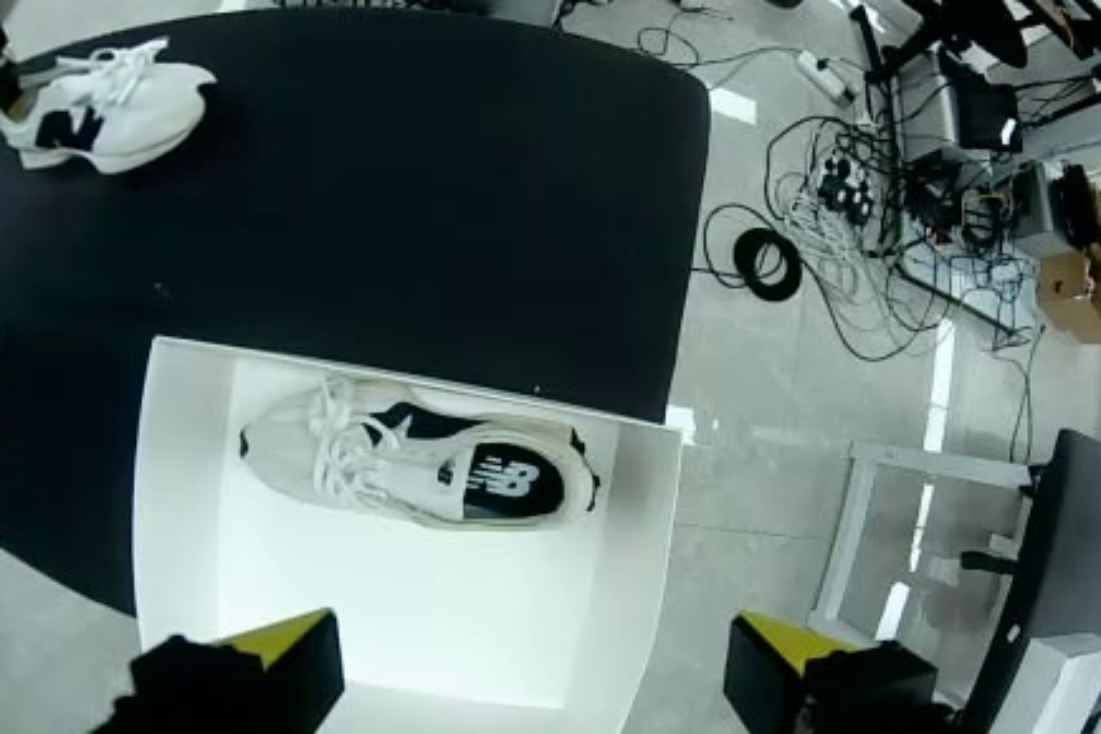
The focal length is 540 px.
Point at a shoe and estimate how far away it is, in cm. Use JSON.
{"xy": [350, 444], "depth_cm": 38.3}
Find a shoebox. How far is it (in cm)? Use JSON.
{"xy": [497, 649], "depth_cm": 48.2}
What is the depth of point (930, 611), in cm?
139.0
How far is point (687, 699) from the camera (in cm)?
133.6
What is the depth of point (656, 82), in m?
0.458
